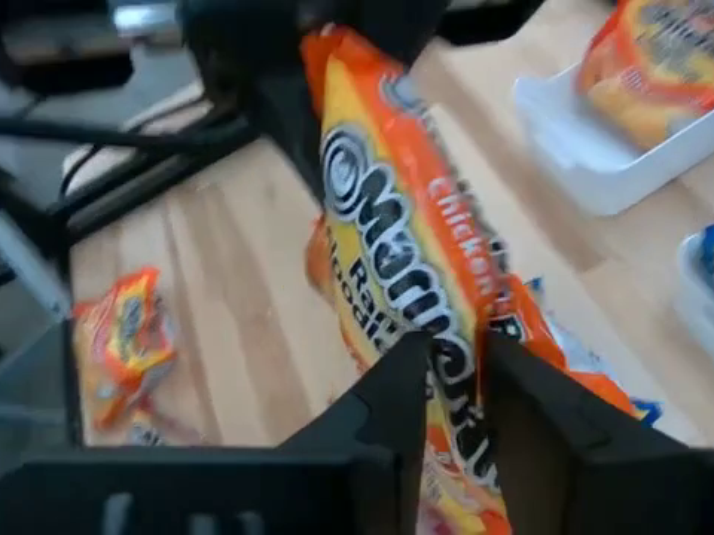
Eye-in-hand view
Can you tell how far the spot at (574, 406) is from the camera in centimeters?
Answer:
Roughly 6.6 cm.
Can you tell how far the spot at (247, 244) is from the camera in centimeters?
Answer:
Roughly 56.0 cm.
Can you tell how far the spot at (409, 144) is from the camera in centimeters?
Answer:
Roughly 10.9 cm.
